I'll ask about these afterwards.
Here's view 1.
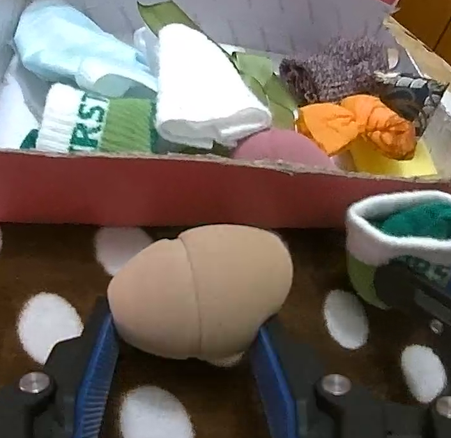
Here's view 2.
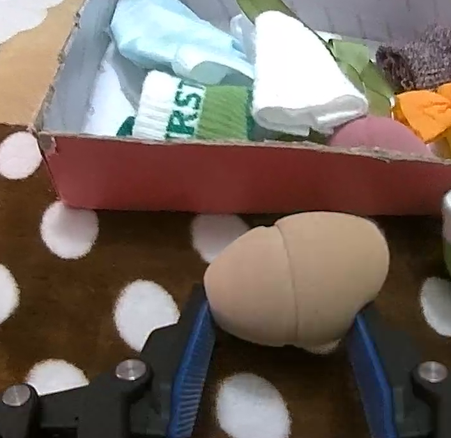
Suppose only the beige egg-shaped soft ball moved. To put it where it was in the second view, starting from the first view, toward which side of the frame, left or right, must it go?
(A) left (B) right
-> B
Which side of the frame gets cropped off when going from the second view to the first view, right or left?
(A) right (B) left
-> B
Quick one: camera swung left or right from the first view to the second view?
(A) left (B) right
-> A
